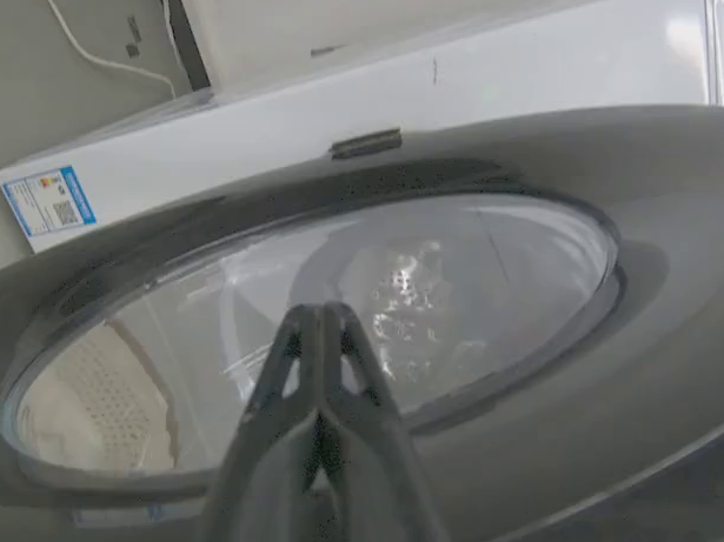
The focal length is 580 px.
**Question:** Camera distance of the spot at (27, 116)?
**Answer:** Around 73.0 cm.

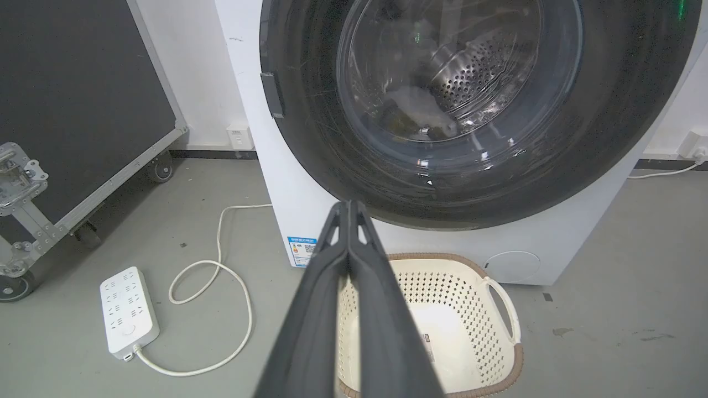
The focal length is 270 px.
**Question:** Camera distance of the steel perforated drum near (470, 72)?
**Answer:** Around 39.6 cm.

